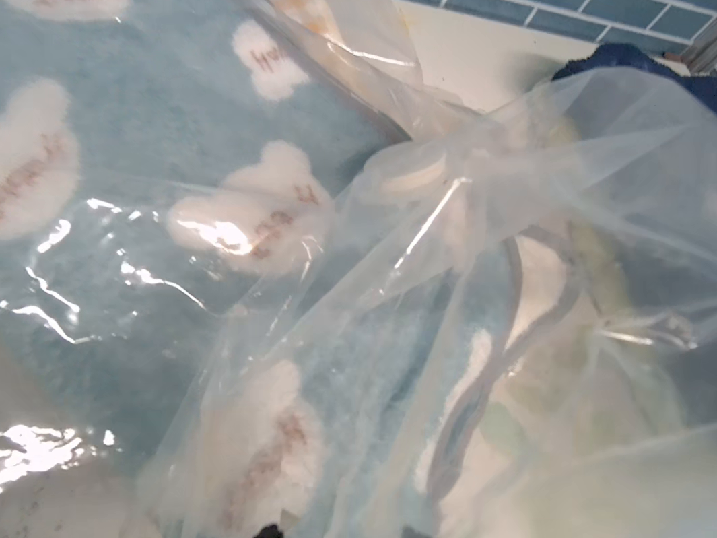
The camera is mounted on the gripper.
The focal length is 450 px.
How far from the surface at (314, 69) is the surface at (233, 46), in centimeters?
It's about 4.3 cm.
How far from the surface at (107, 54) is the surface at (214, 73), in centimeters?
It's about 4.7 cm.
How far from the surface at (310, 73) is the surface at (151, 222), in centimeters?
It's about 11.6 cm.
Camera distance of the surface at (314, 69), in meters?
That's 0.245 m.
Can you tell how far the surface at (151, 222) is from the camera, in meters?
The surface at (151, 222) sits about 0.181 m away.
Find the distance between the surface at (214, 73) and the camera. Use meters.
Somewhere near 0.219 m.
